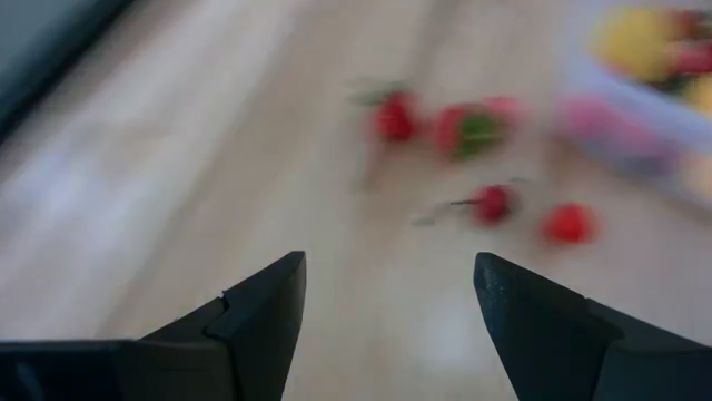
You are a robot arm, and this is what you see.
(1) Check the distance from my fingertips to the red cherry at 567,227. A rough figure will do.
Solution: about 14 cm
